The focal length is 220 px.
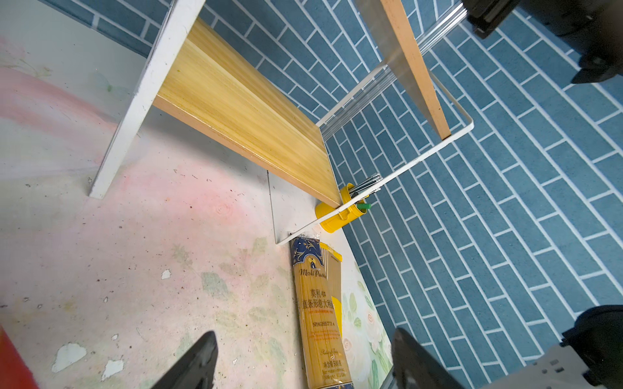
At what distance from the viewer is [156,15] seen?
1.325 ft

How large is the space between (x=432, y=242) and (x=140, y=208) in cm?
68.8

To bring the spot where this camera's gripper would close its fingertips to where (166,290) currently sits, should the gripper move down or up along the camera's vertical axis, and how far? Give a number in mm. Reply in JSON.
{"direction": "down", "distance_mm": 39}

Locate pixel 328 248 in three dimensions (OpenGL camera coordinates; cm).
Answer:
(6.2, -8.5, -55.2)

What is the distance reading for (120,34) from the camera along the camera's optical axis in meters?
0.41

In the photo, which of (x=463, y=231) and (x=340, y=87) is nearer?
(x=463, y=231)

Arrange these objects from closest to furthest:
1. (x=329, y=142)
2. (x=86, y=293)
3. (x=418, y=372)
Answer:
1. (x=418, y=372)
2. (x=86, y=293)
3. (x=329, y=142)

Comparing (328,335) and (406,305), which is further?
(406,305)

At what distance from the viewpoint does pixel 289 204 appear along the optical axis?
56.0 centimetres

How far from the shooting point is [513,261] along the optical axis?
0.53 metres

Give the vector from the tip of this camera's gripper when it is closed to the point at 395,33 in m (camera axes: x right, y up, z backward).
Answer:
(0.075, 0.187, -0.083)

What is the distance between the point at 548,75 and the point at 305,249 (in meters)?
0.68

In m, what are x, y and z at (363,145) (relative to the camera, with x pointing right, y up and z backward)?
(0.213, 0.222, -0.780)

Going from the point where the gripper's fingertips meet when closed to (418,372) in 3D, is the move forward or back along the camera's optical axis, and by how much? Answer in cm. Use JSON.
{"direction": "back", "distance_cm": 2.3}

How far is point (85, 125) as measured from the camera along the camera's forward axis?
11.40 inches

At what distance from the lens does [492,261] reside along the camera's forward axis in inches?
21.70

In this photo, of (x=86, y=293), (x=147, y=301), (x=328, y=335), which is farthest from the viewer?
(x=328, y=335)

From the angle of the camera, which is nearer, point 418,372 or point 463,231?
point 418,372

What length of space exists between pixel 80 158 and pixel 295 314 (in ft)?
1.25

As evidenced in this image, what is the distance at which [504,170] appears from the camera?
0.55 meters

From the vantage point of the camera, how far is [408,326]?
26.14 inches

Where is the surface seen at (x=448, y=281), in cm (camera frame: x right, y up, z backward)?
(40.2, -17.9, -60.6)

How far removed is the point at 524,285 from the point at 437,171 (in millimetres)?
323

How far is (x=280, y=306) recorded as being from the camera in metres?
0.39

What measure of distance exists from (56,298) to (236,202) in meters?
0.26

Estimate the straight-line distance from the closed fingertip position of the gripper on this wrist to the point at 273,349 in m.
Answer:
0.29

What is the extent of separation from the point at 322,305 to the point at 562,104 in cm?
67.9
